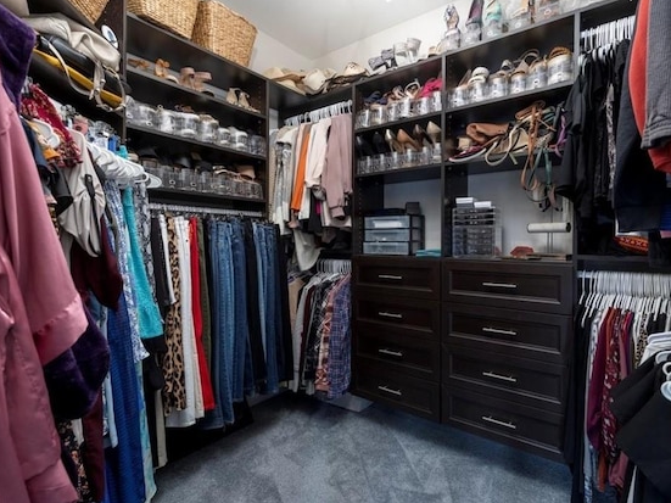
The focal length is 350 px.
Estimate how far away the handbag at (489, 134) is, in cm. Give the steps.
Edge pixels: (465, 130), (507, 131)
Actual span ≈ 21.0 cm
Span in the image = √((507 - 465)² + (131 - 130)²) = 42 px
Distance = focal length × actual span / span in the image = 350 × 21.0 / 42 = 175.0 cm
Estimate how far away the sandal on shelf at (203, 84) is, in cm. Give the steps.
Edge pixels: (205, 71), (205, 94)
Actual span ≈ 12.8 cm
Span in the image = 94 - 71 = 23 px
Distance = focal length × actual span / span in the image = 350 × 12.8 / 23 = 194.8 cm
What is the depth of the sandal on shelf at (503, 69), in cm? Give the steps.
Edge pixels: (509, 59), (492, 78)
Actual span ≈ 12.3 cm
Span in the image = √((509 - 492)² + (78 - 59)²) = 25 px
Distance = focal length × actual span / span in the image = 350 × 12.3 / 25 = 172.2 cm
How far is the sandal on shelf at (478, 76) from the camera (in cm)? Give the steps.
Edge pixels: (470, 75), (489, 75)
Actual span ≈ 9.7 cm
Span in the image = 489 - 470 = 19 px
Distance = focal length × actual span / span in the image = 350 × 9.7 / 19 = 178.7 cm
